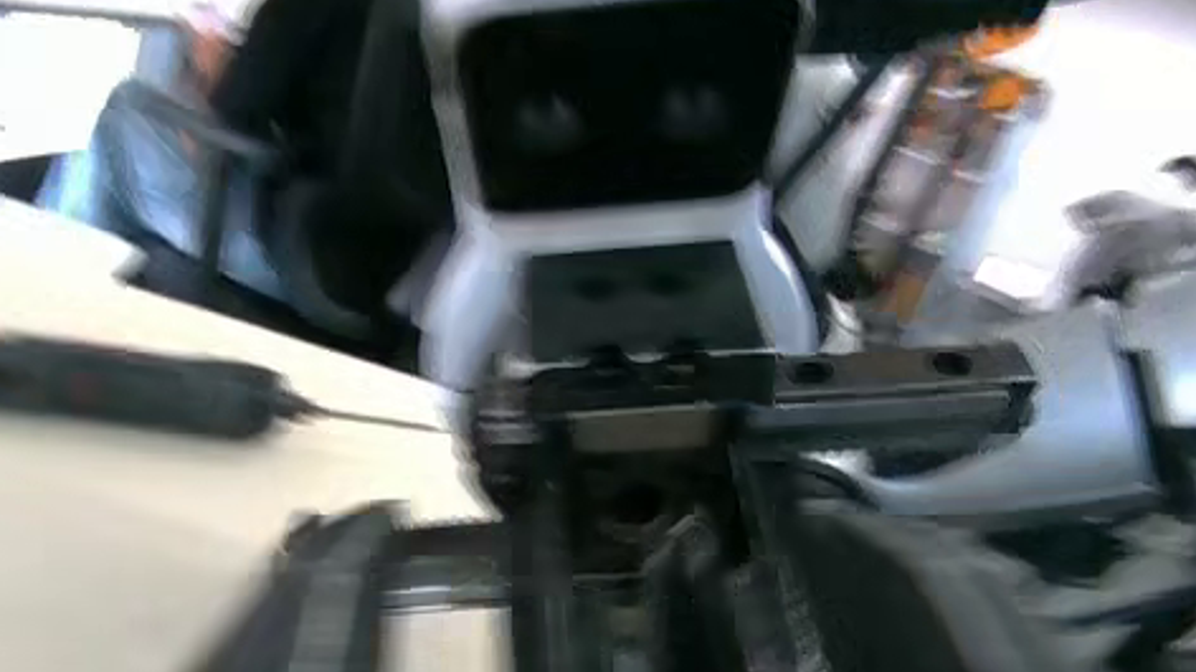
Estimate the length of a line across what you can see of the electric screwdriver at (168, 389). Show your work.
Actual span ~ 3.6 cm
Opposite edges: (163, 430), (172, 357)
Span in pixels = sqrt((172 - 163)**2 + (430 - 357)**2) = 74 px
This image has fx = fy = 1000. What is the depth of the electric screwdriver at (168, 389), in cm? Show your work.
Distance = focal length * actual span / span in pixels = 1000 * 3.6 / 74 = 48.6 cm
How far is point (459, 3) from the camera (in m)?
0.115
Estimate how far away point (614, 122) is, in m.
0.125
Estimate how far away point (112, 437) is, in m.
0.474
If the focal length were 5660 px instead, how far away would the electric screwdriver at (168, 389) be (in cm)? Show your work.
Distance = focal length * actual span / span in pixels = 5660 * 3.6 / 74 = 275.4 cm
